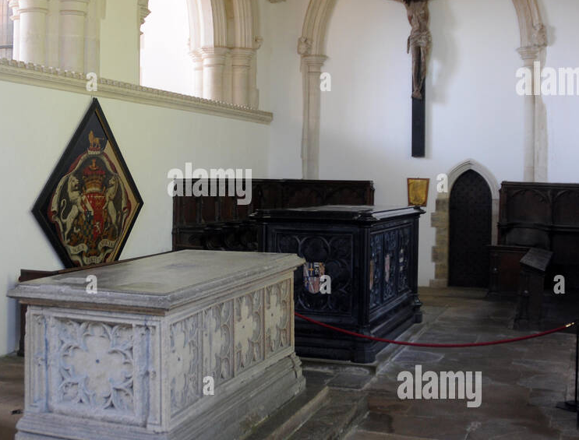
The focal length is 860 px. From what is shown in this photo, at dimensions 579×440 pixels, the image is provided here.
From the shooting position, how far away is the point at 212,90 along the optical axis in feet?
40.5

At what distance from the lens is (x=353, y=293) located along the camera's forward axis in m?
6.79

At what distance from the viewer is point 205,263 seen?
4.49 metres

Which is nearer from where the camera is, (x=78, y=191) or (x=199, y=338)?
(x=199, y=338)

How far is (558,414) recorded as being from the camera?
213 inches

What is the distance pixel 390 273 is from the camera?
25.7ft

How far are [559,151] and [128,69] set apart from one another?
19.8ft

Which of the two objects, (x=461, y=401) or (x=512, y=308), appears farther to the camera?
(x=512, y=308)

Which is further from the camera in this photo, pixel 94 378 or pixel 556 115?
pixel 556 115

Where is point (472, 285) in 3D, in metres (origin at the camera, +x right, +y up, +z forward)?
(2.52, -0.91, 12.25)

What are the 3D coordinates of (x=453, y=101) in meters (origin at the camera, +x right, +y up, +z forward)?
(2.29, 1.66, 12.39)

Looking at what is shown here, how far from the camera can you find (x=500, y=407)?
5543mm

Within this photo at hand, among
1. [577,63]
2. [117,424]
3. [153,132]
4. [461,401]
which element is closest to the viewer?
[117,424]

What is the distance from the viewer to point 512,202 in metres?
11.5

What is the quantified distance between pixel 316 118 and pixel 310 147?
45cm

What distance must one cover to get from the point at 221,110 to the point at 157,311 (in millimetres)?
8027

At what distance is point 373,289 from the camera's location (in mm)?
7172

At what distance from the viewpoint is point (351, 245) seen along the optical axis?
6815 mm

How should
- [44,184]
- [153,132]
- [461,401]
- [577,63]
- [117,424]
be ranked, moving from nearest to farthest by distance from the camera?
[117,424] → [461,401] → [44,184] → [153,132] → [577,63]

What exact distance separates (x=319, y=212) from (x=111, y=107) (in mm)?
2670

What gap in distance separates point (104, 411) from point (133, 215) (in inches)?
213

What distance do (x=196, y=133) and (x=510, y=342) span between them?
15.1ft

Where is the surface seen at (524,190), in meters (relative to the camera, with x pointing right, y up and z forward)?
(3.02, 0.38, 11.46)
